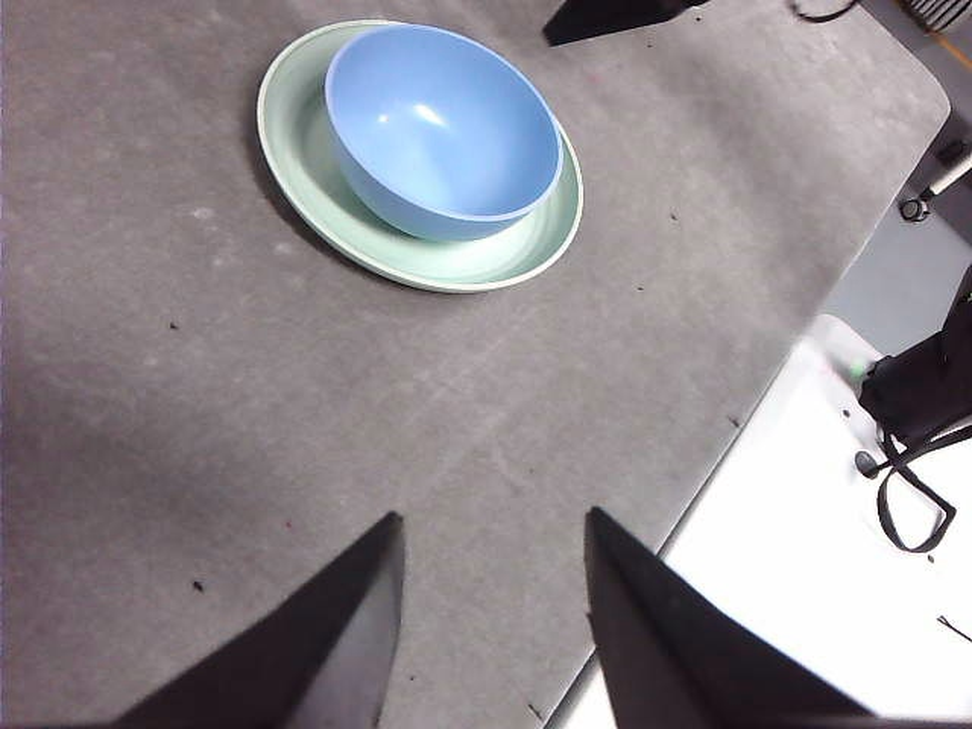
(1) I'm the arm. In my wrist camera, how far is the bowl at (447, 140) above or below where I'm pointing?
[a] 5 centimeters down
[b] 5 centimeters up
Solution: b
(2) How far is the plate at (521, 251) from the end of the gripper fingers?
[a] 70 centimeters
[b] 32 centimeters
[c] 153 centimeters
[d] 15 centimeters
Solution: b
(3) Robot, how far forward along the tool axis is the bowl at (447, 140) from your fingertips?
[a] 51 centimeters
[b] 37 centimeters
Solution: b
(4) Find the left/right offset of the bowl at (447, 140) relative to the tips of the gripper.
[a] 3 centimeters left
[b] 3 centimeters right
Solution: a
